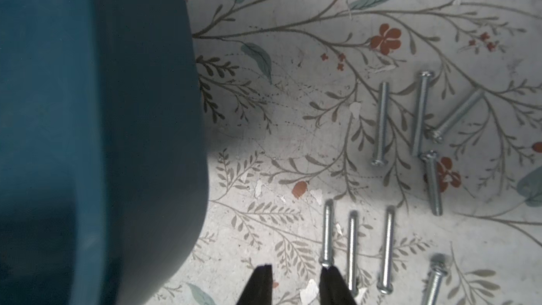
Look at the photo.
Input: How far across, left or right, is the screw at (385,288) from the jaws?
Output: Right 48 mm
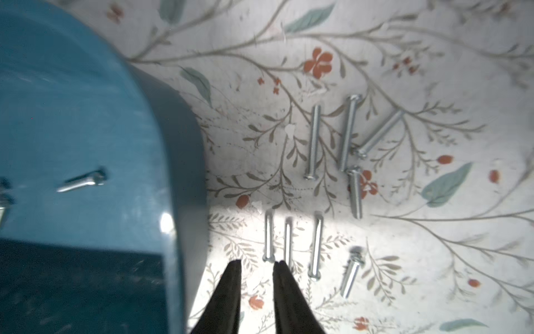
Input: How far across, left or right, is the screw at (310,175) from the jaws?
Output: Right 30 mm
